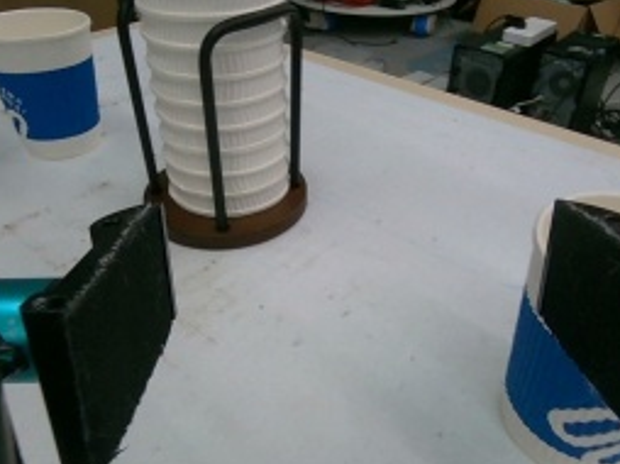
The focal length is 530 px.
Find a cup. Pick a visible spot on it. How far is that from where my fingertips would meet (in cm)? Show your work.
Where the fingertips would meet: pixel (356, 293), depth ≈ 11.2 cm
Cup: pixel (32, 42), depth ≈ 34.0 cm
Forward = object depth − fingertip depth = 34.0 − 11.2 = 22.8 cm
Right of the fingertips ≈ -19.1 cm
Down from the fingertips ≈ -14.9 cm
Distance = √(forward² + right² + down²) = √(22.8² + (-19.1)² + (-14.9)²) = 33.3 cm
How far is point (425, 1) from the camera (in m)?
2.906
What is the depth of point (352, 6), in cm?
282.6
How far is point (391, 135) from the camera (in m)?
0.443
